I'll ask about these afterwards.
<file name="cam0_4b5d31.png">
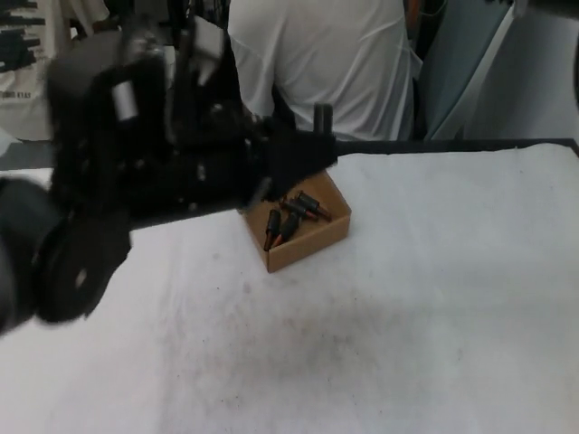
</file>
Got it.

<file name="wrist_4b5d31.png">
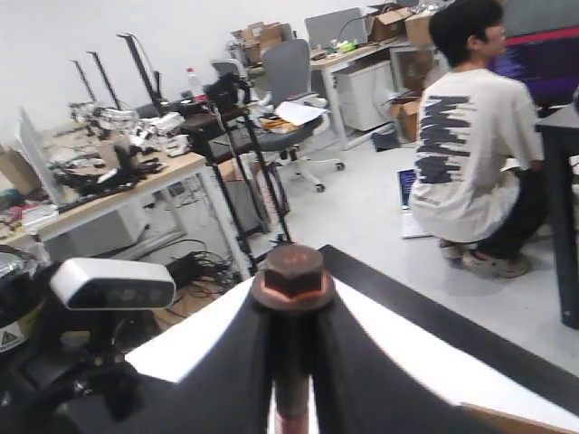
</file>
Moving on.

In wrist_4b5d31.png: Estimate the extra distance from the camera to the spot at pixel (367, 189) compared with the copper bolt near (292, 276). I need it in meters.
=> By about 2.81 m.
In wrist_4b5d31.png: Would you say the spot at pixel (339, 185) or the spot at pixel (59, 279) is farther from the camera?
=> Probably the spot at pixel (339, 185).
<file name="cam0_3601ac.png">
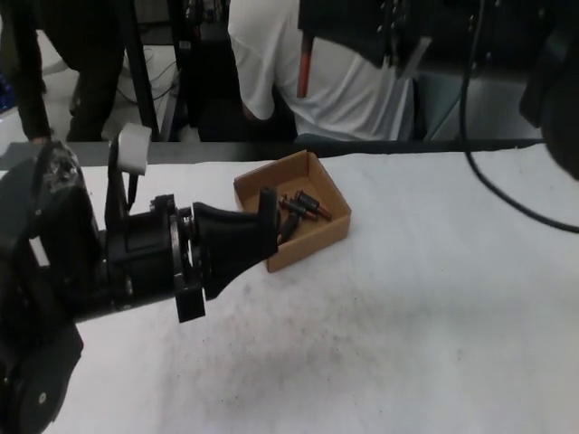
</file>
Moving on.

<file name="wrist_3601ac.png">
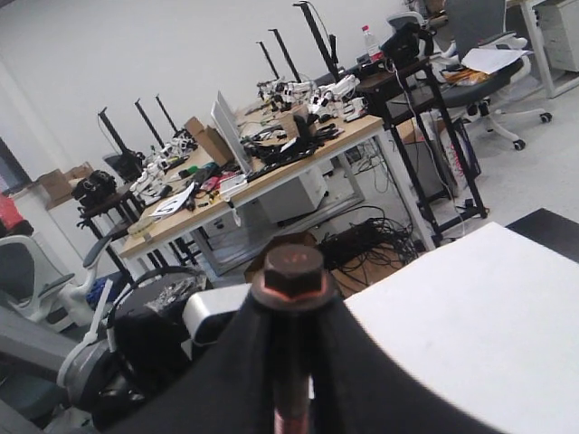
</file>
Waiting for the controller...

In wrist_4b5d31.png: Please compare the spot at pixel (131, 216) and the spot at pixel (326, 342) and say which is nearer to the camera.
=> It's the spot at pixel (326, 342).
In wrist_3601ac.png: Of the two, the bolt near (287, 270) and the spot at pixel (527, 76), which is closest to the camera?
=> Should be the bolt near (287, 270).
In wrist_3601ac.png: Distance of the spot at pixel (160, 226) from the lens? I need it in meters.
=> I'd estimate 1.89 m.
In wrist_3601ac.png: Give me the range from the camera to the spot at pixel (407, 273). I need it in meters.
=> Its depth is about 0.77 m.
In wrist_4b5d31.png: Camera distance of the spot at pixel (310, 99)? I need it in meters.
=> About 3.08 m.
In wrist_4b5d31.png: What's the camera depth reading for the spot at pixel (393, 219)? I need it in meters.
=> Roughly 2.46 m.
